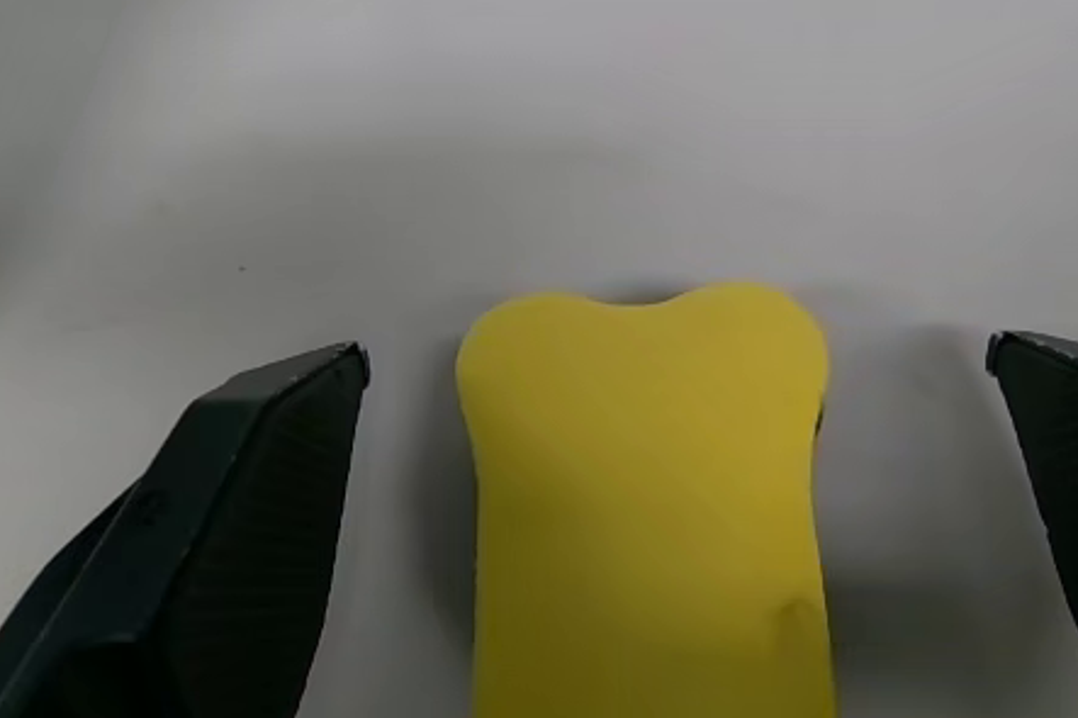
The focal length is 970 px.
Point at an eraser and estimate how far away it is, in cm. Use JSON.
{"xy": [648, 561], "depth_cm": 8.7}
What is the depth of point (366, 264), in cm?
12.0
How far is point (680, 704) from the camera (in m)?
0.080
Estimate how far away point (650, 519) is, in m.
0.089
